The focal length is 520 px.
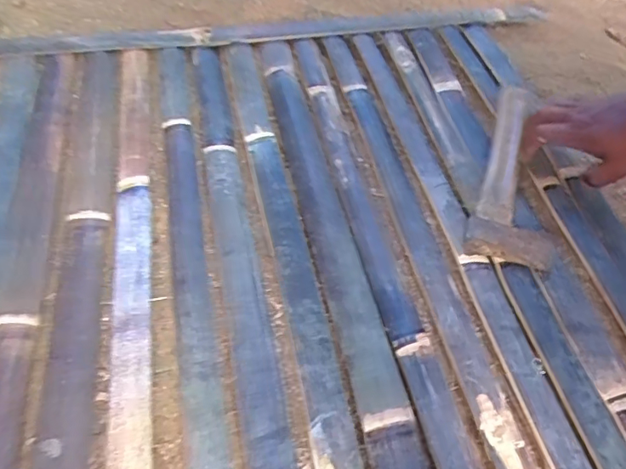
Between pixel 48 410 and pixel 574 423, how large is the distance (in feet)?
1.41

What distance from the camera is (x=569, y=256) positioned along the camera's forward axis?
0.57 m

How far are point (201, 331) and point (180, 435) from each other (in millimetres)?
88

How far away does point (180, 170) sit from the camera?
60.4cm

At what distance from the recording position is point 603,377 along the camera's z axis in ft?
1.49

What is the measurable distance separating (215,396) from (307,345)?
9.0 centimetres

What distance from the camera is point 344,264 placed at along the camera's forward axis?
518 mm

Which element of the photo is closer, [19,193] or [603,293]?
[603,293]

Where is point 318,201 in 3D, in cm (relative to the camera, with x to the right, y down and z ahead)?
(0.6, -3.6, 58.0)

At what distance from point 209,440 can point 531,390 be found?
274 mm

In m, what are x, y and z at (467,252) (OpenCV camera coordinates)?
(0.160, 0.019, 0.537)

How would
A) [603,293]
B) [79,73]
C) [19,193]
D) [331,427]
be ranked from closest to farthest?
[331,427], [603,293], [19,193], [79,73]

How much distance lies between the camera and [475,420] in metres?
0.43

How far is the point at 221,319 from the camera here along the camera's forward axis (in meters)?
0.49

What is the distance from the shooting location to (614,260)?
54.1cm

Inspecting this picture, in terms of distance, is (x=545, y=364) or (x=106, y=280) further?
(x=106, y=280)

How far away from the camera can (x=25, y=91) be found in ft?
2.18

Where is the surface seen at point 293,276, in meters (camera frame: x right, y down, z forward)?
(-0.019, 0.042, 0.519)

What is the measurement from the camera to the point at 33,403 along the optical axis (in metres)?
0.44

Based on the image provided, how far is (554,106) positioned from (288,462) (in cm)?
46.5

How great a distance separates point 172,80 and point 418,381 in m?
0.51

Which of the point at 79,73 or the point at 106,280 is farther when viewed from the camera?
the point at 79,73

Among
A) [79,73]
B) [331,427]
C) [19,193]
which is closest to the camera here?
[331,427]
